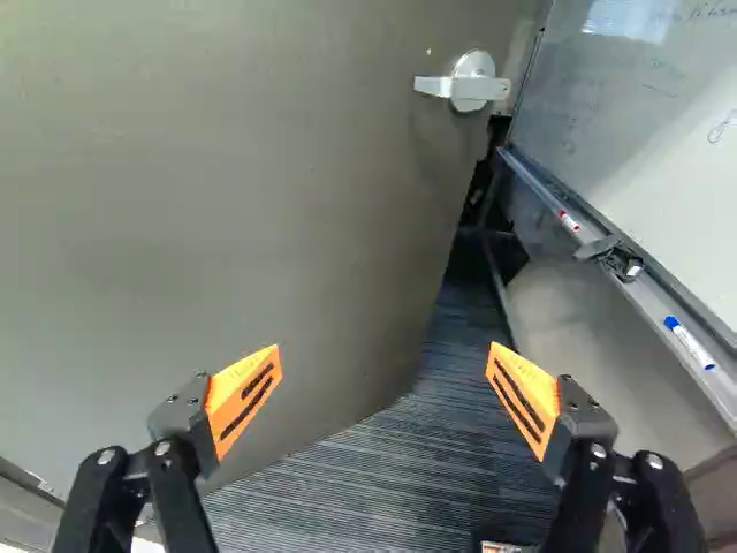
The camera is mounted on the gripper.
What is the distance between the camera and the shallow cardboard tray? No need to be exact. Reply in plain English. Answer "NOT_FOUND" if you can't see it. NOT_FOUND
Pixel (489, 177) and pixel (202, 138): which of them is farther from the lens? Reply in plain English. In terms of distance to the camera, between pixel (489, 177) and pixel (202, 138) the larger belongs to pixel (489, 177).
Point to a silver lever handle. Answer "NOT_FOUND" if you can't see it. (462, 85)
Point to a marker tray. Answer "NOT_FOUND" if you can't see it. (646, 288)
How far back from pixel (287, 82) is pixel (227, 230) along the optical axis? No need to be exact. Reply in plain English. The depth gap between pixel (287, 82) and the farther pixel (227, 230) is 6 cm.
